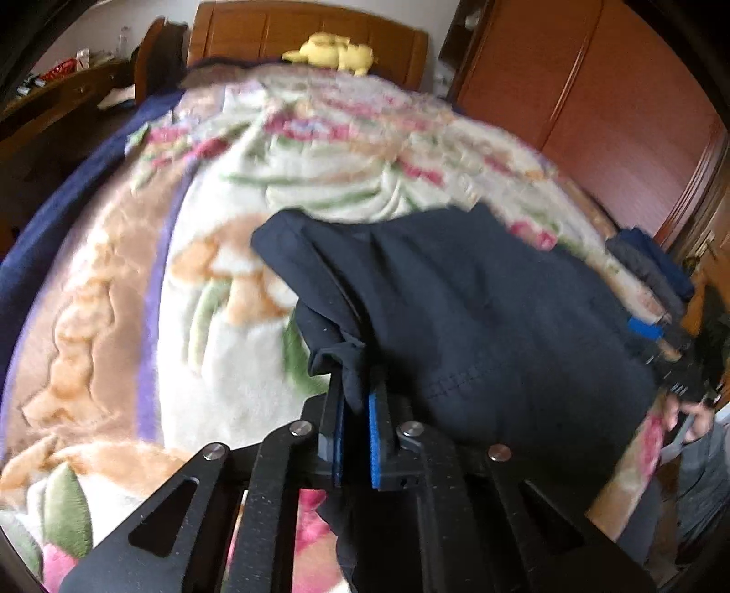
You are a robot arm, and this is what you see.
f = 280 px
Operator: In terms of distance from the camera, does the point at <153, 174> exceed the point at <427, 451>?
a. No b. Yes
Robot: b
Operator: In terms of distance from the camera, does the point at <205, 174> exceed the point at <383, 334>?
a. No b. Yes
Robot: b
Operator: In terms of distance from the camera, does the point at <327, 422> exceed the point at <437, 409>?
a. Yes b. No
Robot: b
